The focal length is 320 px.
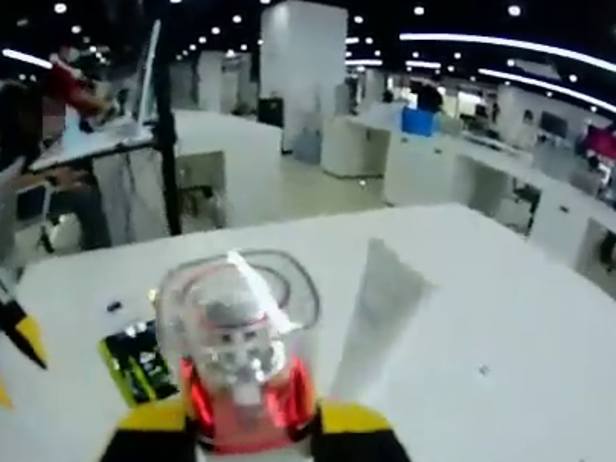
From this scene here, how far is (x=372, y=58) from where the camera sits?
5083 millimetres

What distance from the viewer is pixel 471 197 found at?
8.674 ft

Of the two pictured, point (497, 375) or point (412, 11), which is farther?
point (412, 11)

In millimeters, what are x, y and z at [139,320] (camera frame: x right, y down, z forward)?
(-212, 114, 354)

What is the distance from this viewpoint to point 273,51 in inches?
166.63

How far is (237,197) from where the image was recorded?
2.076 m

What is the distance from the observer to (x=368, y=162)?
12.491 feet

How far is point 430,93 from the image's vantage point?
4.327 m

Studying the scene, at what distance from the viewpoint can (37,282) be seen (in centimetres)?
38.3

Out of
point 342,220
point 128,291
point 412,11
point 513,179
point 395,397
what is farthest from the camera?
point 412,11

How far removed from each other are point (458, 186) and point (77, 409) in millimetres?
2765

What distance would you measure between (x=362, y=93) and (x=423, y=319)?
18.110 ft

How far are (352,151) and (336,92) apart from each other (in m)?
0.809

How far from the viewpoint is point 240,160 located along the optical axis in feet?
6.506

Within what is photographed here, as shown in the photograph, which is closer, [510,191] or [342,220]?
[342,220]

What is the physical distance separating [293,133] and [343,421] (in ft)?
15.221

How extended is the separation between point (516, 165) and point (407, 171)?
3.476 ft

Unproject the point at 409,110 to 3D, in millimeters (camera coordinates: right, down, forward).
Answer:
(974, -1125, 2745)

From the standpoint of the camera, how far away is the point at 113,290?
403mm

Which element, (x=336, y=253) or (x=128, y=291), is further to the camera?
(x=336, y=253)

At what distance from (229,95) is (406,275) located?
5.535m

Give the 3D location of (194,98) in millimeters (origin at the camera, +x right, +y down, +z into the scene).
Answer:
(-1811, -2270, 4790)

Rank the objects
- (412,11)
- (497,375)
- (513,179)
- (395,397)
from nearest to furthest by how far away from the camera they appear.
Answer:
(395,397)
(497,375)
(513,179)
(412,11)
